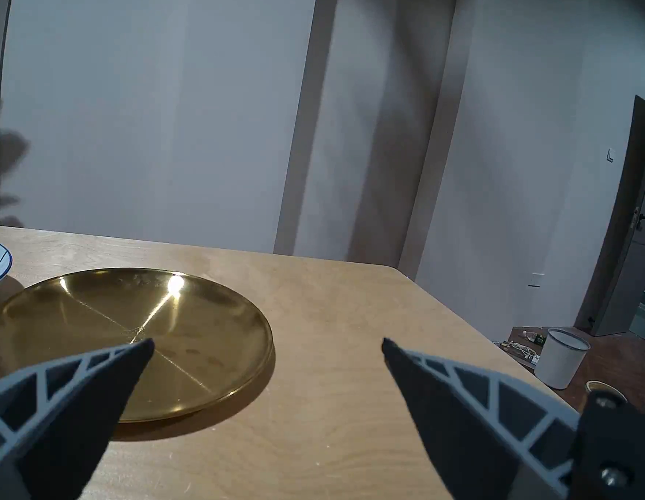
- For the shiny gold plate at <127, 323> and the point at <562, 253>, which is farther from the camera?
- The point at <562, 253>
- How far is the point at <48, 44> from me, looking through this camera?
- Approximately 122 cm
- Which is farther out, the point at <180, 164> or the point at <541, 302>?
- The point at <541, 302>
- Which of the point at <339, 66> and the point at <306, 469> is at the greater distance from the camera?
- The point at <339, 66>
